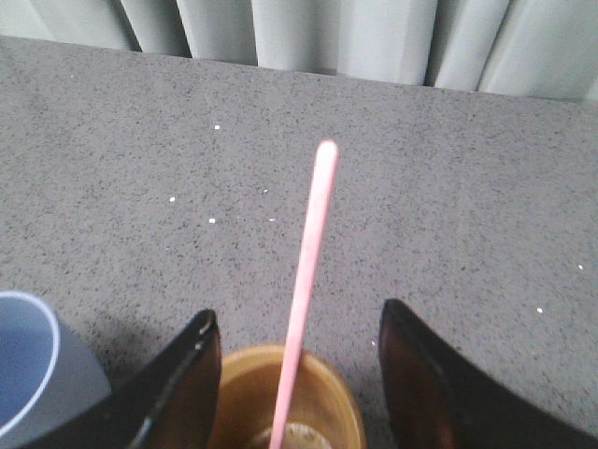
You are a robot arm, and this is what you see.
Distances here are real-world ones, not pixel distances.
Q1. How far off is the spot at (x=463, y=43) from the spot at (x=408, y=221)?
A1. about 18.7 centimetres

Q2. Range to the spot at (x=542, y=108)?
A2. about 45.3 centimetres

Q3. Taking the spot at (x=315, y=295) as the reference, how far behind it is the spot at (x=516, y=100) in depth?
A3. about 10.9 centimetres

